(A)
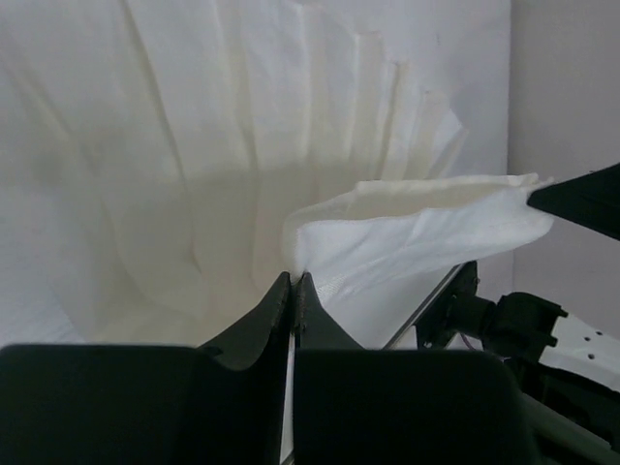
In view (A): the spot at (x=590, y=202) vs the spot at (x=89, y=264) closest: The spot at (x=89, y=264).
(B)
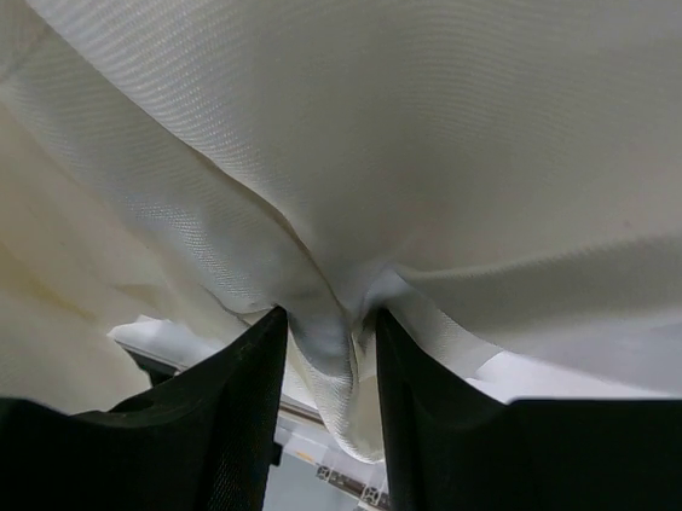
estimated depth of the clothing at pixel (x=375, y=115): 3.7 inches.
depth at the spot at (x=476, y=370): 6.3 inches.
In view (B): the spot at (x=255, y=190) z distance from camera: 4.7 inches.
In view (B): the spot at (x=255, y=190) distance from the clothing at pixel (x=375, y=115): 1.6 inches.
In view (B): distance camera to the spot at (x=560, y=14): 2.8 inches.
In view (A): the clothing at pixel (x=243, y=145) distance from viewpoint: 10.9 inches.
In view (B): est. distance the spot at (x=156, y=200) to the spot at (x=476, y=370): 4.5 inches.
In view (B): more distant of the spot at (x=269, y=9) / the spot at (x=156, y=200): The spot at (x=156, y=200).
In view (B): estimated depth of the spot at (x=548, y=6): 2.8 inches.
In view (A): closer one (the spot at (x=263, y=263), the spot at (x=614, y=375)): The spot at (x=263, y=263).
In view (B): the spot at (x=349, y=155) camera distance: 4.0 inches.
